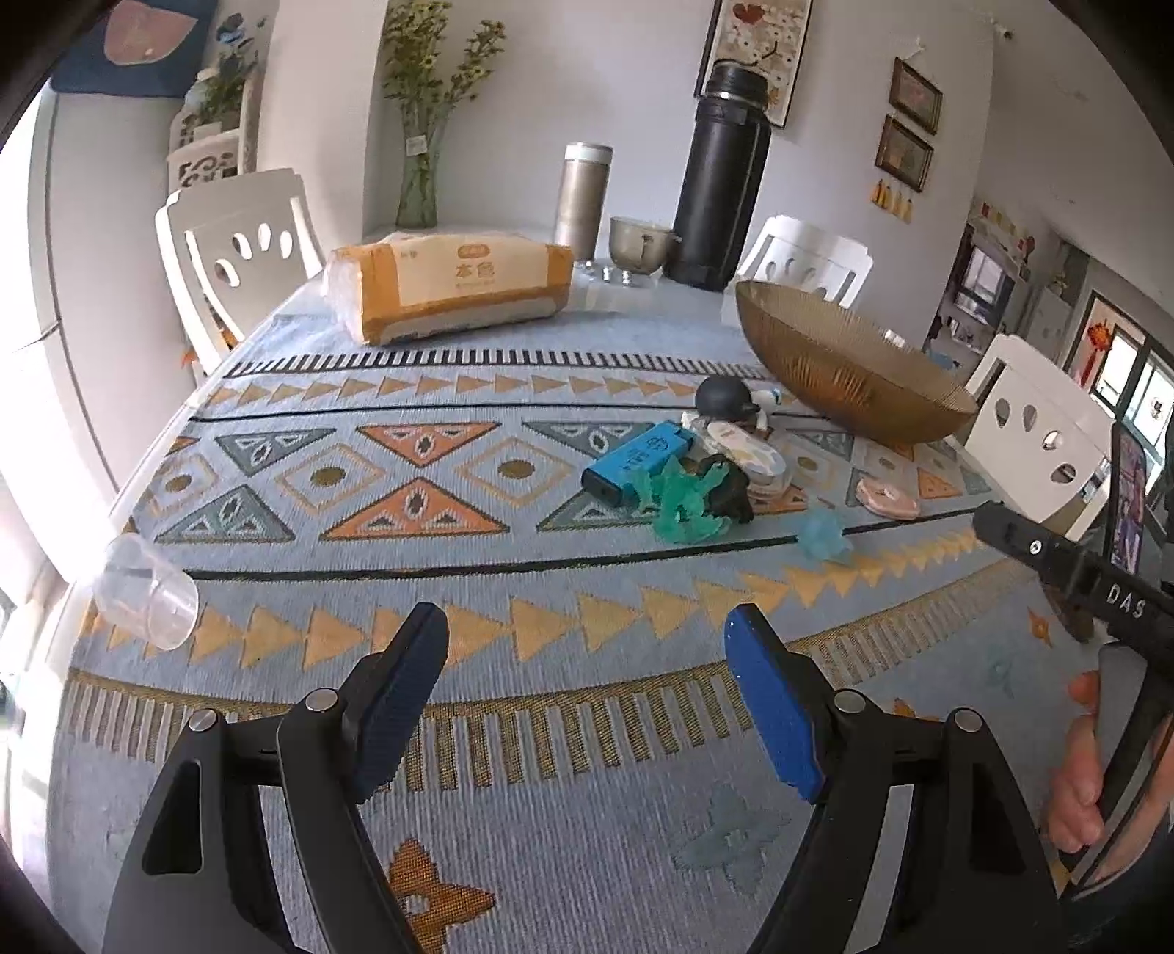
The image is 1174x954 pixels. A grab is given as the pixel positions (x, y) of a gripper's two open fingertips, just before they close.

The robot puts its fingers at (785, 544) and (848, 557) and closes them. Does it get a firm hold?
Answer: Yes

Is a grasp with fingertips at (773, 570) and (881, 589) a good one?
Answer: No

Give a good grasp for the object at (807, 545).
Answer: [[762, 541], [861, 547]]

